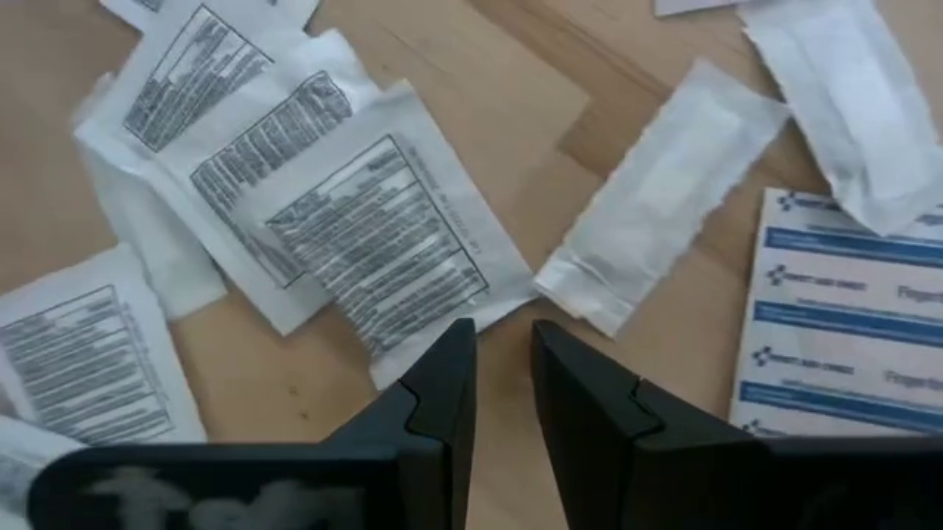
Input: Sideways distance, fingertips to the white printed packet at (x=705, y=139)?
Output: right 39mm
Input: If the gripper moves 20mm in the direction it points, is it still short of the white printed packet at (x=705, y=139), or not?
Output: no
